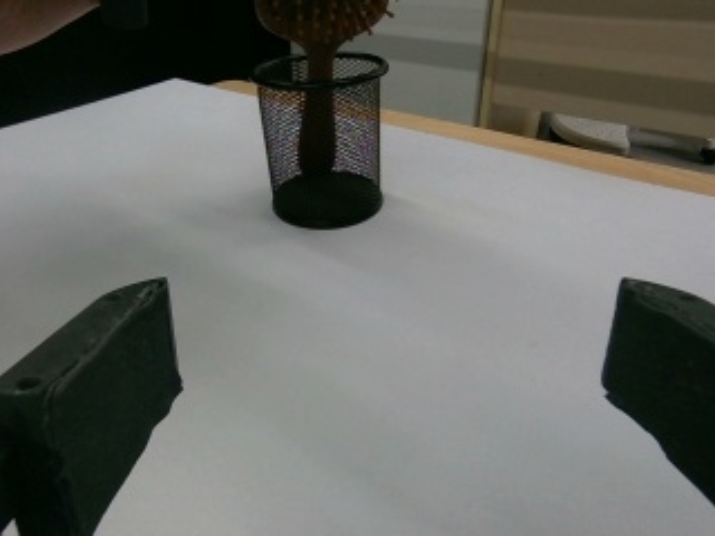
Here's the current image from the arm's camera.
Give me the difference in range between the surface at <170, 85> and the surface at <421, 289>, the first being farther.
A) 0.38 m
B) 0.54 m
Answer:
A
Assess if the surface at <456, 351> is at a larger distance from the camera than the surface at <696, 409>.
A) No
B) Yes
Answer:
B
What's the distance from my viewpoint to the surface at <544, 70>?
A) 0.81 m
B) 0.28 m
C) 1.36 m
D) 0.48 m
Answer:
C
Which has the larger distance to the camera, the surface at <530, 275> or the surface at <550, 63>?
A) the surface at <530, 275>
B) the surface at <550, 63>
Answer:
B
